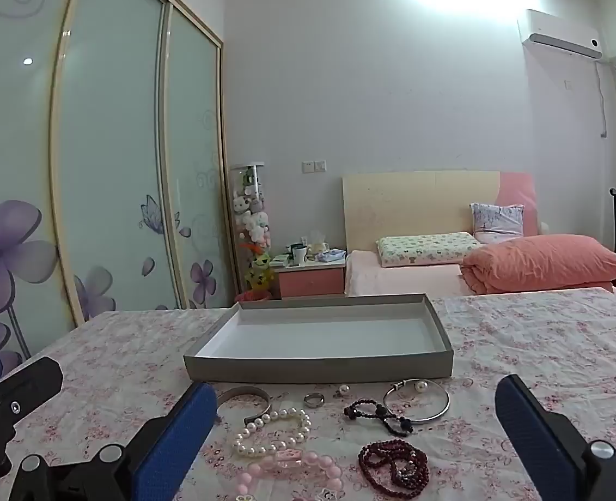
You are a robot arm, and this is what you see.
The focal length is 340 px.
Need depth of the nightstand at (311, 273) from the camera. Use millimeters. The nightstand at (311, 273) sits about 2192 mm away.
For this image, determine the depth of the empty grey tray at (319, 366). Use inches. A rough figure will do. Close to 14 in.
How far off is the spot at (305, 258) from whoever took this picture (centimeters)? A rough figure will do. 228 cm from the camera.
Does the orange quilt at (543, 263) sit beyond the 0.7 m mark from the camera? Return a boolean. True
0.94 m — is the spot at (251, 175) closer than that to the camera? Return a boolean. False
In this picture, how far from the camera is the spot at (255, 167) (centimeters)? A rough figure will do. The depth is 231 cm.
